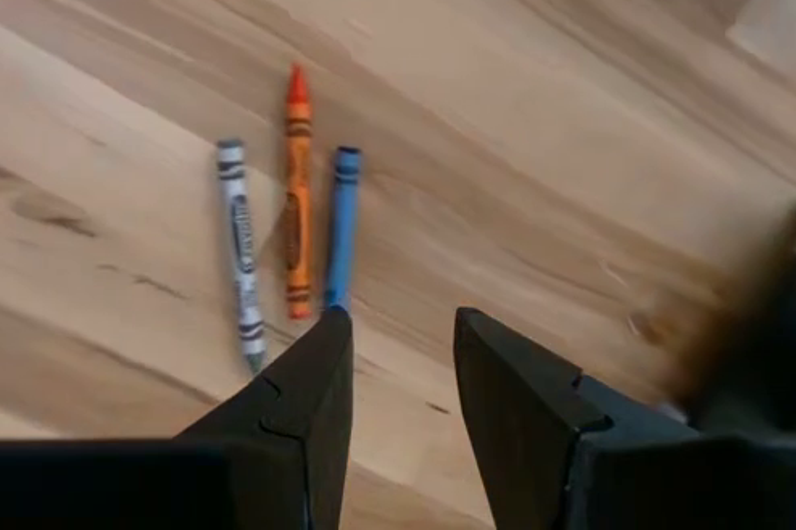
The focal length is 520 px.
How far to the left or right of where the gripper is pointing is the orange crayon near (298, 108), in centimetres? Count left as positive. 3.3
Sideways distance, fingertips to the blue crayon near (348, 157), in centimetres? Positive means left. 1.6
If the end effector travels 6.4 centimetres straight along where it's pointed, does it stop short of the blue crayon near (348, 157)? yes
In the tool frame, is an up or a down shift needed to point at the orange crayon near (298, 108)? up
